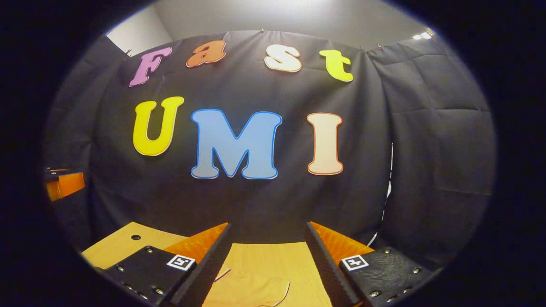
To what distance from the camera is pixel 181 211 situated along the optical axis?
0.59 m

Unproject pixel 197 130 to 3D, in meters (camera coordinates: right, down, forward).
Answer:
(-0.328, -0.116, 0.603)

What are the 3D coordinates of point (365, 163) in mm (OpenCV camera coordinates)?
(461, 54, 660)

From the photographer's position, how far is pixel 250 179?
63.4cm

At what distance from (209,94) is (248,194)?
54.1 centimetres

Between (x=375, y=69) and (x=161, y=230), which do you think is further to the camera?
(x=375, y=69)

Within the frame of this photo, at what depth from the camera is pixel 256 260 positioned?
463mm

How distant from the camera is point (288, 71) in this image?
0.65m

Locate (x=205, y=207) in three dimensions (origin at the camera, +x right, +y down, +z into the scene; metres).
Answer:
(-0.309, 0.275, 0.606)

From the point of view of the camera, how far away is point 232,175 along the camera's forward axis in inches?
24.33

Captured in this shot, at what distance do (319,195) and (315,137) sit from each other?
0.30m

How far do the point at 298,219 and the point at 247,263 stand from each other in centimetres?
33.1

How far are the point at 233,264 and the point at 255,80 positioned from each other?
886 mm

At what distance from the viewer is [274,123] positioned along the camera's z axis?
25.01 inches

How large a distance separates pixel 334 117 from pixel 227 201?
655 millimetres

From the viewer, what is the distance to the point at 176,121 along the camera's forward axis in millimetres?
586

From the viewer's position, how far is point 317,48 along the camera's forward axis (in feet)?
2.30

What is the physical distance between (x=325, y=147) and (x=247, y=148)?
33.9 centimetres

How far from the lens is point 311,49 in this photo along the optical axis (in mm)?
693
